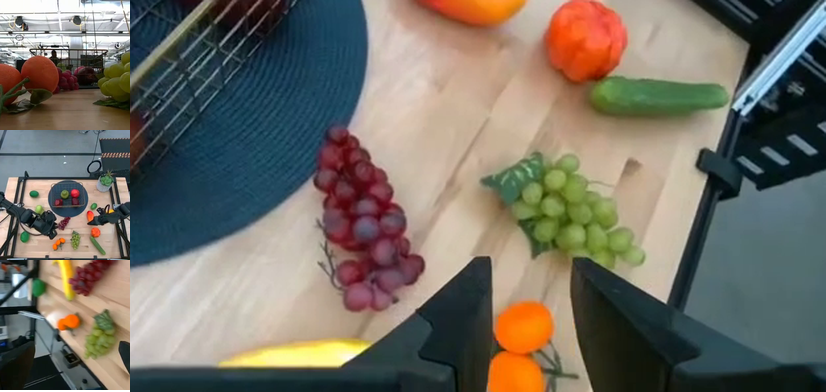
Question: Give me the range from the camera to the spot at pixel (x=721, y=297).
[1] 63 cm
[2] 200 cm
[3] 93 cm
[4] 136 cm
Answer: [4] 136 cm

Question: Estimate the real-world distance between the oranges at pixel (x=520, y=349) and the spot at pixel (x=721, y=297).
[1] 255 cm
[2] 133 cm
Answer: [2] 133 cm

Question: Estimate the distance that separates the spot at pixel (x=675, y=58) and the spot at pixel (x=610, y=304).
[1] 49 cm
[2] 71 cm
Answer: [1] 49 cm

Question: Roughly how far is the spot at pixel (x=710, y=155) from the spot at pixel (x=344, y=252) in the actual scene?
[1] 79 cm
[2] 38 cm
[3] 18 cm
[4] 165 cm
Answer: [2] 38 cm

